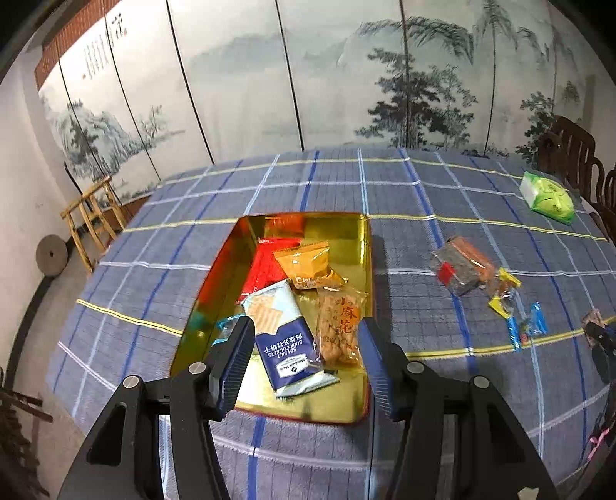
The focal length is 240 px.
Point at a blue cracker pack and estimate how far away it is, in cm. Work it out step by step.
Pixel: (283, 337)
Opposite edges: (259, 353), (309, 330)
Apparent size = √((309 - 259)² + (353 - 330)²) = 55 px
Actual size ≈ 5.3 cm
Distance = focal length · actual size / apparent size = 240 · 5.3 / 55 = 23.1 cm
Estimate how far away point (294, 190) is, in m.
0.438
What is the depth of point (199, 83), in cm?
79.6
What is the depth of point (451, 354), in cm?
19.6
